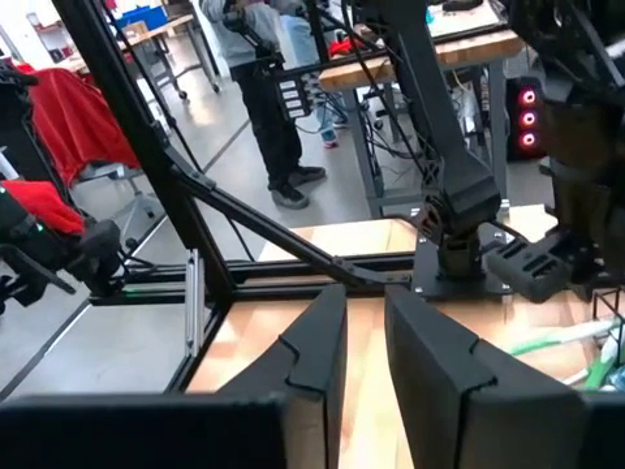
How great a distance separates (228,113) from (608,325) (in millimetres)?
4593

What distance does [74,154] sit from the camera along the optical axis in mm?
2455

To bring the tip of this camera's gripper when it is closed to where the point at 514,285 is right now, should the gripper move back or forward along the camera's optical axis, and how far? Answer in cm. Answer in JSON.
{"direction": "forward", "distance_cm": 21.2}

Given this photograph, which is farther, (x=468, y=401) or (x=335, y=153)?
(x=335, y=153)

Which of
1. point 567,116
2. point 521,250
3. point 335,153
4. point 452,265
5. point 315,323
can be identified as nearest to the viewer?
point 315,323

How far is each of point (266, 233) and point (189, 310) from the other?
0.530 feet

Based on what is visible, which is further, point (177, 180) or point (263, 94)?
point (263, 94)

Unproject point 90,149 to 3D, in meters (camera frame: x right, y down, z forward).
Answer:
(-1.252, -0.482, 2.429)

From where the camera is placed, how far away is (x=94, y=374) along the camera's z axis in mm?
1915

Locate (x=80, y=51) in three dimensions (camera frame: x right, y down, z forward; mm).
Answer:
(-263, -207, 485)

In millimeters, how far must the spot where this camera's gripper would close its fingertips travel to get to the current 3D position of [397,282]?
476

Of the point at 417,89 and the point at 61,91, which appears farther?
the point at 61,91

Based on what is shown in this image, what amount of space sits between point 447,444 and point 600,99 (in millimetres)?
260

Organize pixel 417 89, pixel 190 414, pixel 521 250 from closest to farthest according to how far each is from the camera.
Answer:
pixel 190 414 < pixel 521 250 < pixel 417 89

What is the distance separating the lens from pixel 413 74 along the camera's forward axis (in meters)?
0.434

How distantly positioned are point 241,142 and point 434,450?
3826 mm

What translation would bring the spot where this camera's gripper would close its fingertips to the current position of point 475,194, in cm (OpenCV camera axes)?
(16.6, -6.2, 35.2)

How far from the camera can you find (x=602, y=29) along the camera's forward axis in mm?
228

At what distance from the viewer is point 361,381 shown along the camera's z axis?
49.0cm

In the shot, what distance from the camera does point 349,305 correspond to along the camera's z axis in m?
0.597

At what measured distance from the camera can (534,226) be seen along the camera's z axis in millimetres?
616

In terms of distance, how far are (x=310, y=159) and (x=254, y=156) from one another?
0.567 metres

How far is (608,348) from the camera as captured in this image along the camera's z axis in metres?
0.410

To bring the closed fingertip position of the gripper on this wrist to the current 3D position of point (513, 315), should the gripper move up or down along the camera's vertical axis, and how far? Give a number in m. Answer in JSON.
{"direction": "down", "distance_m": 0.080}

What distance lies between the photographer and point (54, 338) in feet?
7.322

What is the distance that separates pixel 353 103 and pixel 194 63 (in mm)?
4637

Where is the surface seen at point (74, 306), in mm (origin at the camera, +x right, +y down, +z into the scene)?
(-1337, 407, 2433)
